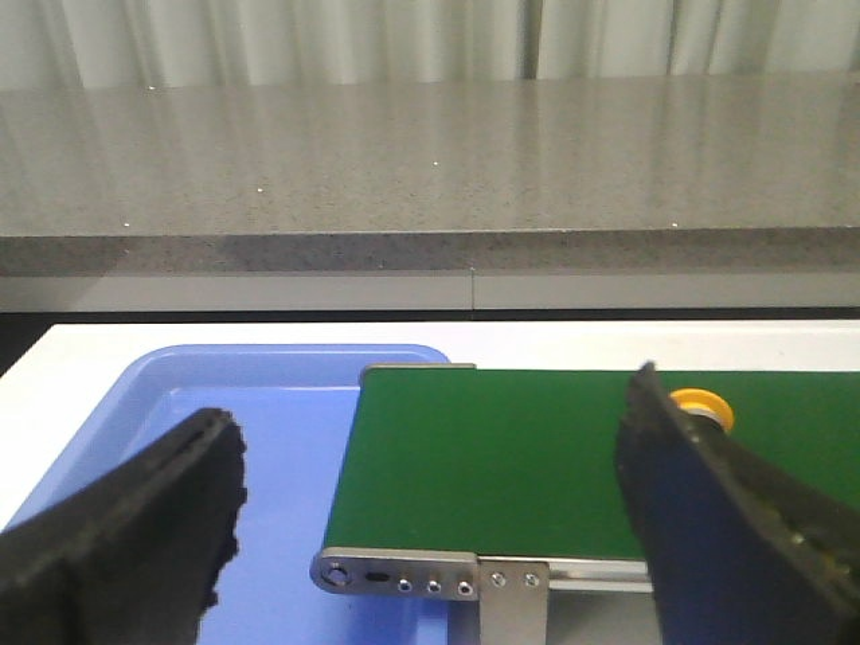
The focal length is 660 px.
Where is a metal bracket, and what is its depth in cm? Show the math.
Position in the image: (515, 585)
Endpoints: (480, 601), (547, 601)
Apparent size = 547 - 480 = 67 px
Real size ≈ 3.4 cm
Distance from the camera = focal length · real size / apparent size = 660 · 3.4 / 67 = 33.5 cm
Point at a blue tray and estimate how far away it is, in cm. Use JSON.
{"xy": [290, 395], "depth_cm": 52.9}
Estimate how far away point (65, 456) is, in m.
0.439
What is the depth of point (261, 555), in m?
0.404
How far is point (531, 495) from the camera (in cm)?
35.3
